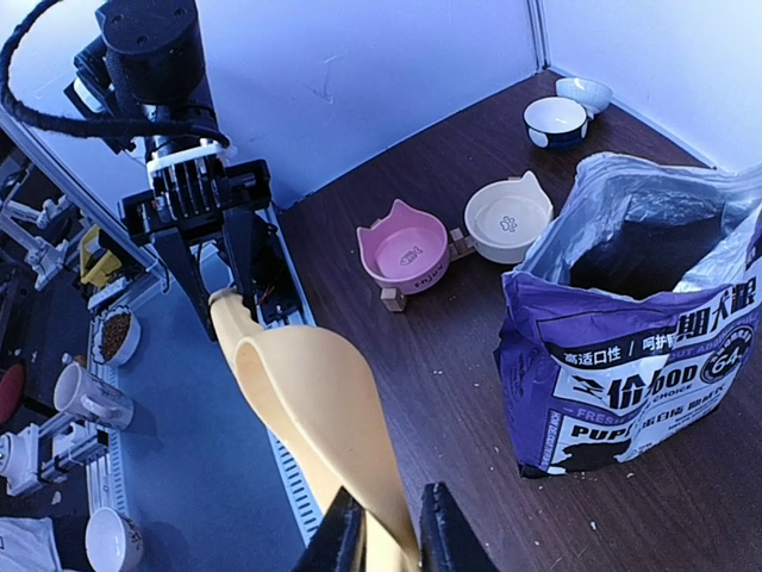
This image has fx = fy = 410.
(1) How far does the bag seen at [628, 333] lie from the point of view of this shot, in millimetres?
Solution: approx. 200 mm
(2) Estimate how far from the lens the yellow scoop is. In millimetres, please.
Solution: approx. 99 mm
(3) Report the depth value at the blue-and-white bowl seen at [556, 119]. In millimetres, please.
Solution: approx. 607 mm
(4) how wide would u say the glossy pink bowl seen at [403, 249] is
In millimetres, please.
Solution: approx. 128 mm
